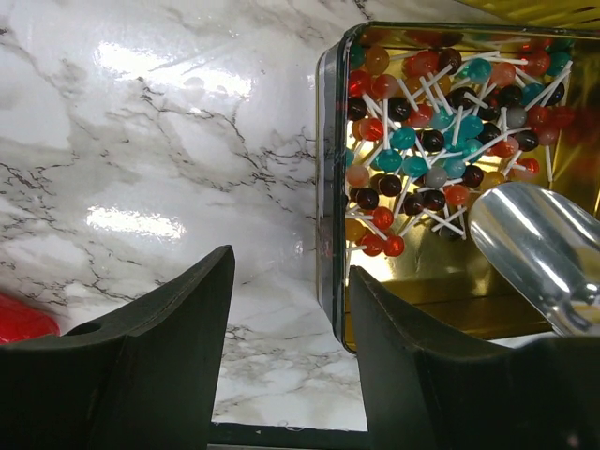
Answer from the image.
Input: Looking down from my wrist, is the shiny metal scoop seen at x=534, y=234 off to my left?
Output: No.
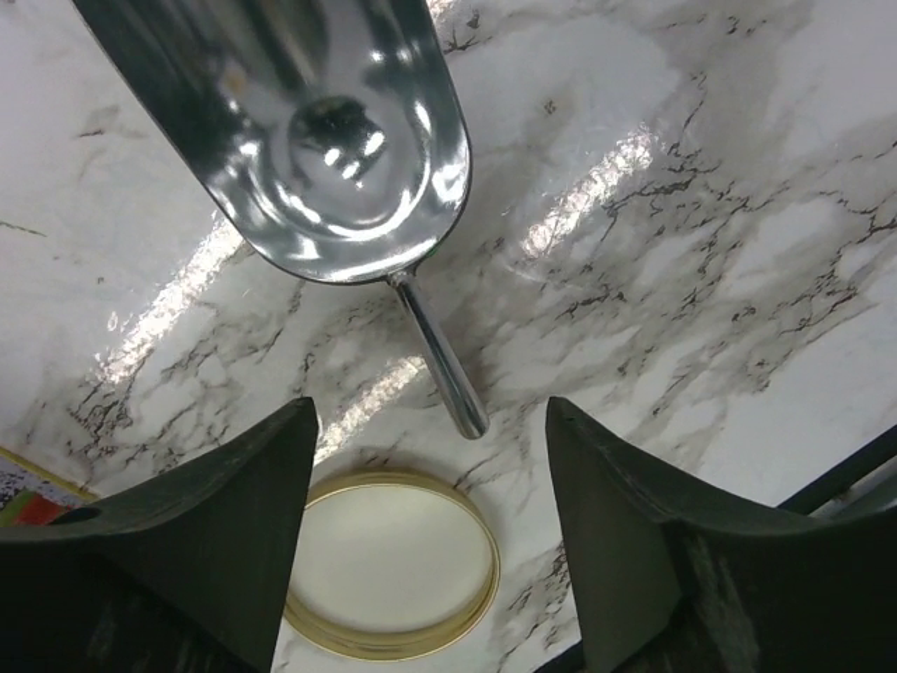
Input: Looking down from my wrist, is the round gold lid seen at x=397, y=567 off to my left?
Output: Yes.
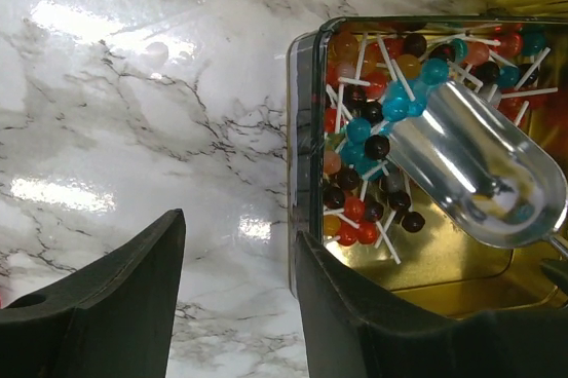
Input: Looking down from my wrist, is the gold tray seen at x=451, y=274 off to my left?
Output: No.
